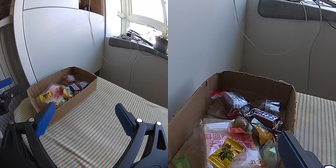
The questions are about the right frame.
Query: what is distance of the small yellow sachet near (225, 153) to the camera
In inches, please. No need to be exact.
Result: roughly 9 in
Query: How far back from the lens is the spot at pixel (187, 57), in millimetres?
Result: roughly 347 mm
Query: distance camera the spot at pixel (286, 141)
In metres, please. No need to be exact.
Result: roughly 0.11 m
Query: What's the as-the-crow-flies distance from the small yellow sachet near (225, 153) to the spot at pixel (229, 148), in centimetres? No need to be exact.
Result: roughly 1 cm
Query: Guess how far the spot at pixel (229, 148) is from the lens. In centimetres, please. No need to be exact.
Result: roughly 23 cm
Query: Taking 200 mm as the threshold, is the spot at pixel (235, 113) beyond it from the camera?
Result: yes
